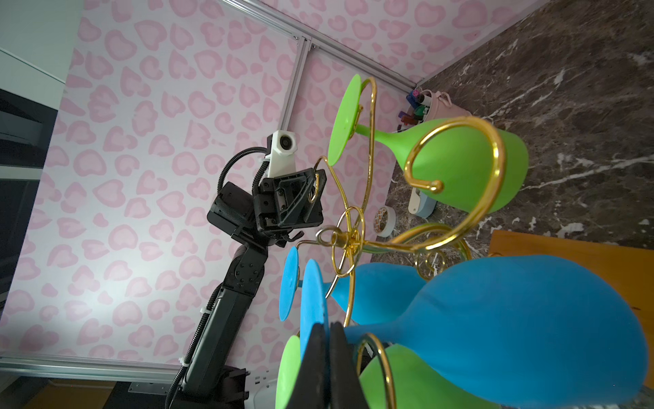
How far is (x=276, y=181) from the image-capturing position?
0.32 m

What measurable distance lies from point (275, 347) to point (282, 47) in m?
0.91

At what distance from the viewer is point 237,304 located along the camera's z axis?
0.38 metres

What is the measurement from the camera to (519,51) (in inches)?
17.40

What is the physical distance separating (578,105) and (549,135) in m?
0.04

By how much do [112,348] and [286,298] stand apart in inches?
29.31

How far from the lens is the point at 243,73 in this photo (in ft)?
2.26

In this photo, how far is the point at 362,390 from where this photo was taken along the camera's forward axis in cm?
6.2

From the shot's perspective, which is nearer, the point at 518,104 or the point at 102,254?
the point at 518,104

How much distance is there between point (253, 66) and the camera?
2.280ft

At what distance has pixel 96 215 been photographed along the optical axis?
622 mm

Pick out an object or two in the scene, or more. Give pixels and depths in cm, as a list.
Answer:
- pink pen cup (437, 106): 47.8 cm
- tape roll (384, 221): 73.8 cm

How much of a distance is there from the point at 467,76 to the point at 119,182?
0.95 m

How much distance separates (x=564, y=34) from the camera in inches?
14.67

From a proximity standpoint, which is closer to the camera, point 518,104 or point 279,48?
point 518,104

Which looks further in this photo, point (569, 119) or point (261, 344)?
point (261, 344)

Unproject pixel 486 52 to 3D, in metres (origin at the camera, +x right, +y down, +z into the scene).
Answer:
(0.368, -0.323, 0.519)

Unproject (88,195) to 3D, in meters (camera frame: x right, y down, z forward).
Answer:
(-0.636, -0.024, 0.614)
